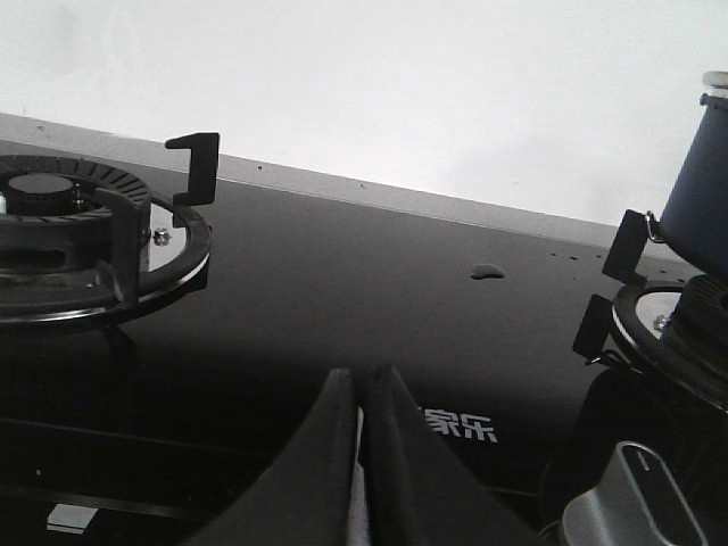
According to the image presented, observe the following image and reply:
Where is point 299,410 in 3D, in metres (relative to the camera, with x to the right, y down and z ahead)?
(-0.027, 0.067, 0.235)

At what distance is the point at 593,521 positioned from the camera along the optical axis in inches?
7.59

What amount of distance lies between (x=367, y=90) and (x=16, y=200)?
33.3 cm

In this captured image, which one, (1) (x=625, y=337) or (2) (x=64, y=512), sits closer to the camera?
(2) (x=64, y=512)

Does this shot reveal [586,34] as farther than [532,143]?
No

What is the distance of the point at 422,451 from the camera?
0.071m

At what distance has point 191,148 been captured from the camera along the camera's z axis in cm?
36.5

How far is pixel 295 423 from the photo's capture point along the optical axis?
0.742ft

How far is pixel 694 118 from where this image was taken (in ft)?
1.809

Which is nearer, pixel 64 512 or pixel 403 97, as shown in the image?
pixel 64 512

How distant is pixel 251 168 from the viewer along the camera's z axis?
54.0 centimetres

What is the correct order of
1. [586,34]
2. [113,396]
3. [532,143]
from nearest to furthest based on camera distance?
[113,396] → [586,34] → [532,143]

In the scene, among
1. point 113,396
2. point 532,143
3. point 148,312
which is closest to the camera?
point 113,396

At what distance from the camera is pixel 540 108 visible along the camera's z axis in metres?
0.548

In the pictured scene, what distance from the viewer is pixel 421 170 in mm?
572

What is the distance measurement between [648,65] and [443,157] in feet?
0.679

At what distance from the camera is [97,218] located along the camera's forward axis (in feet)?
0.932

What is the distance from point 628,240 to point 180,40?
1.375 feet

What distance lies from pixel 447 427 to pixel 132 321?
0.157 meters

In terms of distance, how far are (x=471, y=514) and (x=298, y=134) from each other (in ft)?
1.718

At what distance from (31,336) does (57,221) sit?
5.7cm

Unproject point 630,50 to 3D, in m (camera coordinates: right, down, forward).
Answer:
(0.248, -0.186, 0.527)

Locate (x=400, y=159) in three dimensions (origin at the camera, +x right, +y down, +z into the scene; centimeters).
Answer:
(3.7, -9.2, 56.7)
